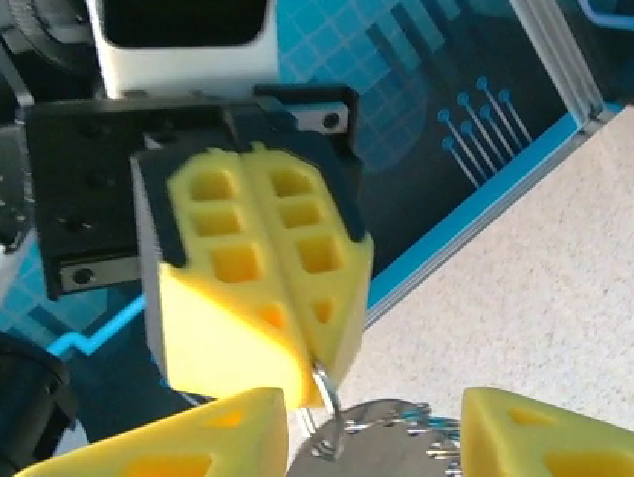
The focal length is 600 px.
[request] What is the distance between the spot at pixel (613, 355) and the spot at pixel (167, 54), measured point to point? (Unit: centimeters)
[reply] Looks like 55.6 centimeters.
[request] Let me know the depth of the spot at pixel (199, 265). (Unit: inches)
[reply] I'd say 5.2 inches.
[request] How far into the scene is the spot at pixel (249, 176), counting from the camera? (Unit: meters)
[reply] Close to 0.153 meters.
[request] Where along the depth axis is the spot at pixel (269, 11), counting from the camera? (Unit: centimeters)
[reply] Around 15.7 centimeters.
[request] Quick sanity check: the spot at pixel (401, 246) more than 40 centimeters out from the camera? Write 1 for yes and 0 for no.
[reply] 1
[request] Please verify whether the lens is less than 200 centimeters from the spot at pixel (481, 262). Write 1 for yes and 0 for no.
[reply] 1
